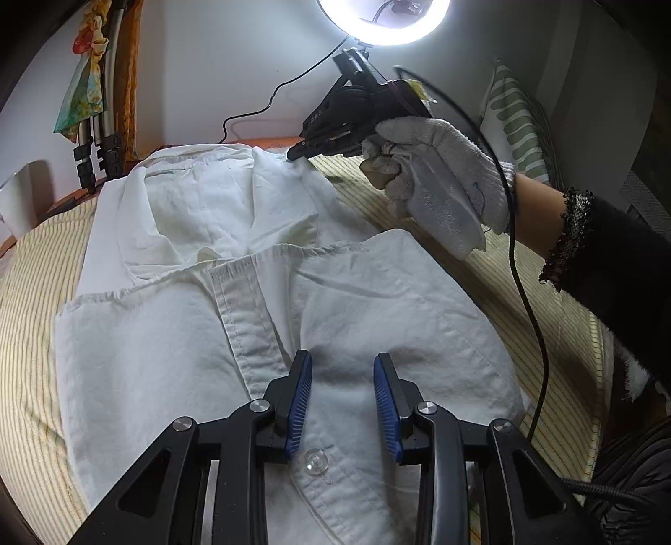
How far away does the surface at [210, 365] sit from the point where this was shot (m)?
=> Roughly 0.102 m.
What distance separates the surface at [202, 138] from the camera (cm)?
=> The camera is 32.9 cm from the surface at [202, 138].
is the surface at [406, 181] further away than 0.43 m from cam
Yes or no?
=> No
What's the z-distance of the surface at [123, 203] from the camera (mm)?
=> Estimated at 156 mm.
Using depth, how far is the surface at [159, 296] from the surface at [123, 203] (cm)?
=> roughly 12.3 cm
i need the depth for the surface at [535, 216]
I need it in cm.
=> Approximately 16.3 cm.
